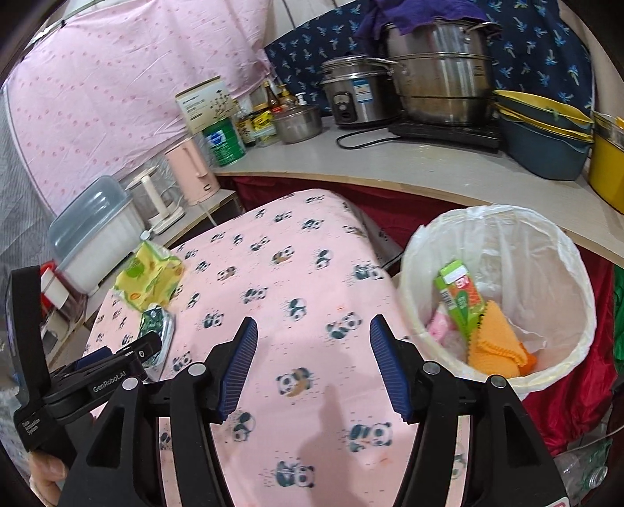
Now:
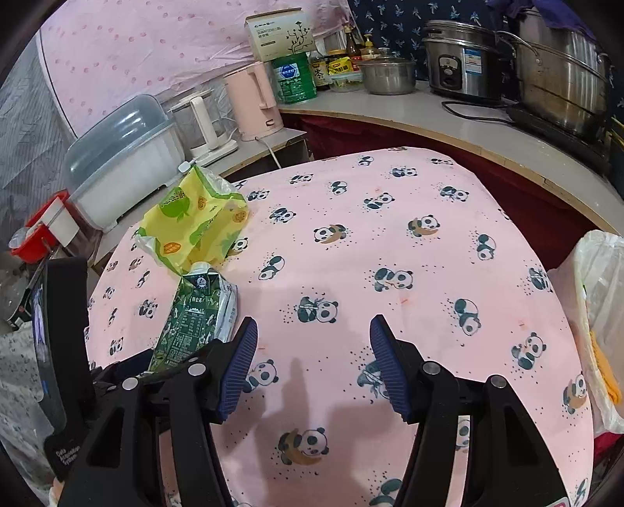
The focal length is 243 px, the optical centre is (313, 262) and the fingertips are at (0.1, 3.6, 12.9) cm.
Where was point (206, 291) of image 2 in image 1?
[156, 319]
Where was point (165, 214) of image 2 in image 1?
[129, 276]
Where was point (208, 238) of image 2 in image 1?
[159, 288]
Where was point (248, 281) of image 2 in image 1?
[181, 310]
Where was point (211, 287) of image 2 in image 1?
[159, 316]
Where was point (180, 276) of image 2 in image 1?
[141, 312]
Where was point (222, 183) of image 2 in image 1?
[163, 250]
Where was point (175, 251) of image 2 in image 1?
[137, 298]
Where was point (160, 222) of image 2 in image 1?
[127, 281]
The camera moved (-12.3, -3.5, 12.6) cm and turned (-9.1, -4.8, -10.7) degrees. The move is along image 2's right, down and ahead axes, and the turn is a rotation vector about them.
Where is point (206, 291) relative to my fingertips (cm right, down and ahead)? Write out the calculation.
Same point in image 1: (156, 319)
Lens distortion: too large to triangulate
Estimated depth ≈ 21.4 cm
Right of the camera ≈ -10.2 cm
Down from the camera ≈ 2.8 cm
Offset = (right, down, depth) - fingertips = (-10.2, 2.8, 21.4) - (0.1, 3.6, 12.9) = (-10.3, -0.8, 8.5) cm
Between the fingers? no
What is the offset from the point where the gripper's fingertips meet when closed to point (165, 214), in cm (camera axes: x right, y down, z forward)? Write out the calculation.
Same point in image 1: (129, 276)
Lens distortion: too large to triangulate
Estimated depth ≈ 22.6 cm
Right of the camera ≈ -16.3 cm
Down from the camera ≈ -5.2 cm
Offset = (right, down, depth) - fingertips = (-16.3, -5.2, 22.6) - (0.1, 3.6, 12.9) = (-16.4, -8.8, 9.7) cm
Between the fingers? no
